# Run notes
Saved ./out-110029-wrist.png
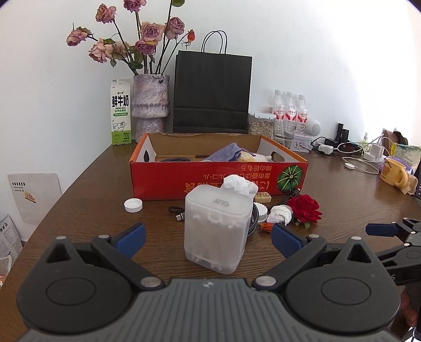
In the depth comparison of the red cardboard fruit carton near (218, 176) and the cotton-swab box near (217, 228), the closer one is the cotton-swab box.
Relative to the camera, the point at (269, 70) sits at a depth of 0.70 m.
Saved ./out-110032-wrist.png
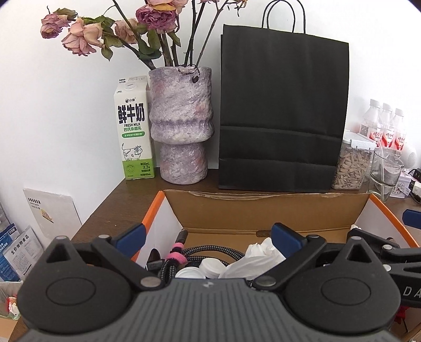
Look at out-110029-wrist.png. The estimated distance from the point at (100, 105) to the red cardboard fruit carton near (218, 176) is 0.62 m.
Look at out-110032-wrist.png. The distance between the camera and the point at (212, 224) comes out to 0.28 m.
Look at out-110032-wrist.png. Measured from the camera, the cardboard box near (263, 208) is 0.26 m away.
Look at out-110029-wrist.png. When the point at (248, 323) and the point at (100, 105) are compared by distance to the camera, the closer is the point at (248, 323).
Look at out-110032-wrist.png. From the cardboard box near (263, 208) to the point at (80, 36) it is 0.38 m.
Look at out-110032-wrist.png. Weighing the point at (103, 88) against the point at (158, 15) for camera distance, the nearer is the point at (158, 15).
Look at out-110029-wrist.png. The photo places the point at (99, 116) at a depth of 0.68 m.
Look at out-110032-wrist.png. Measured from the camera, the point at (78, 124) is 0.50 m away.
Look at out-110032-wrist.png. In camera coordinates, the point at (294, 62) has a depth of 0.29 m.
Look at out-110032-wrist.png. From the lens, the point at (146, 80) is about 0.37 m away.
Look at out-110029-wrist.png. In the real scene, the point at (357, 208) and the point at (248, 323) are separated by 0.43 m, point to point.
